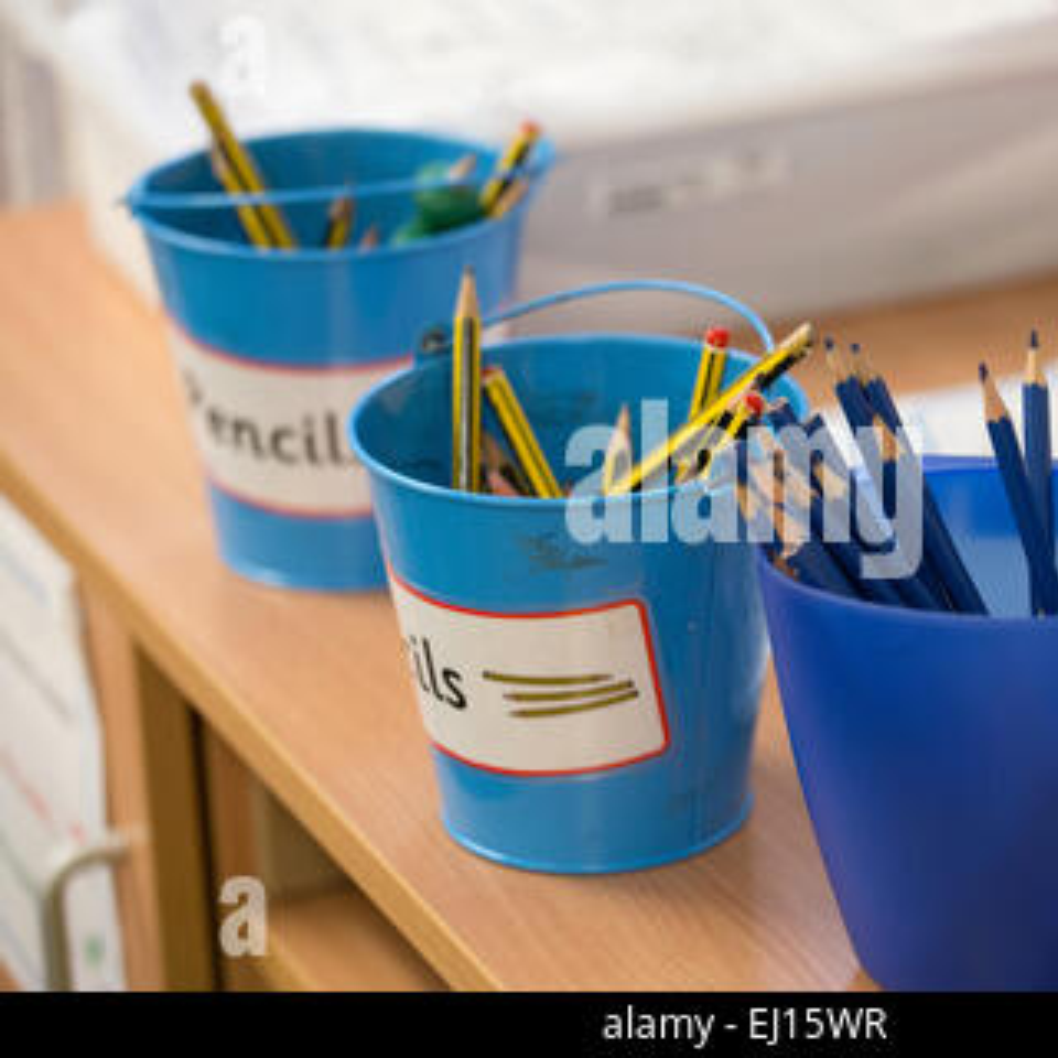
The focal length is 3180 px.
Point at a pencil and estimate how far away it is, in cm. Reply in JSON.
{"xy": [1019, 500], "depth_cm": 88.1}
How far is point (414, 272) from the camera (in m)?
1.080
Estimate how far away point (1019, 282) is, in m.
1.401
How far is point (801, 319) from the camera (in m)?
1.365
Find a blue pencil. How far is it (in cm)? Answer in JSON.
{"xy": [1039, 441], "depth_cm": 88.9}
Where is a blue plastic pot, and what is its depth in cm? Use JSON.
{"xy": [1016, 765], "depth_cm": 83.7}
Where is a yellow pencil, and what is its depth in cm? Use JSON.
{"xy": [464, 388], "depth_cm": 97.4}
